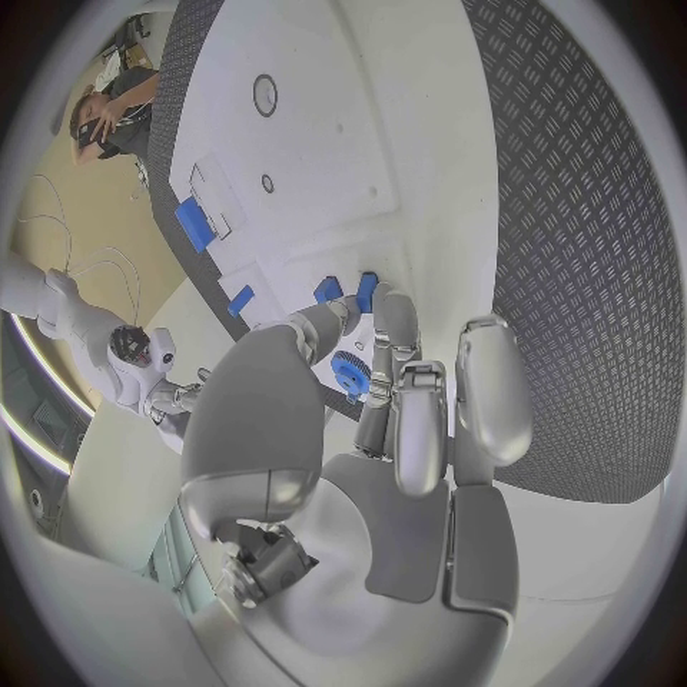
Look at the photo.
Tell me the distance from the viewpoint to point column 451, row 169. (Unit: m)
0.068 meters
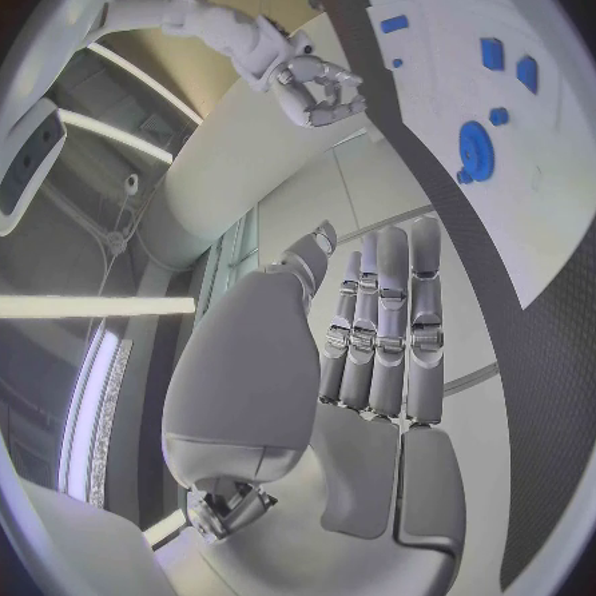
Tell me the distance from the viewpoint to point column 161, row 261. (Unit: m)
1.613 meters
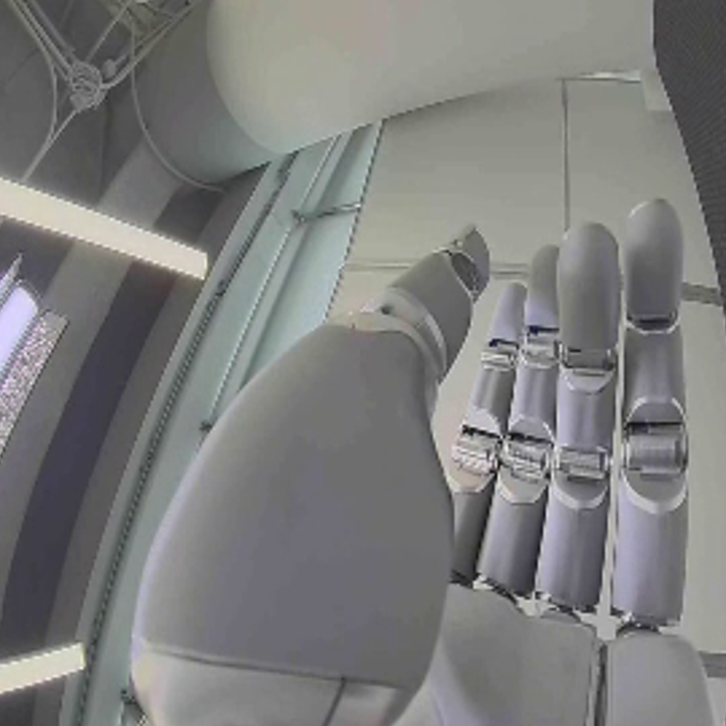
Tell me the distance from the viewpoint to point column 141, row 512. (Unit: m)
1.333 meters
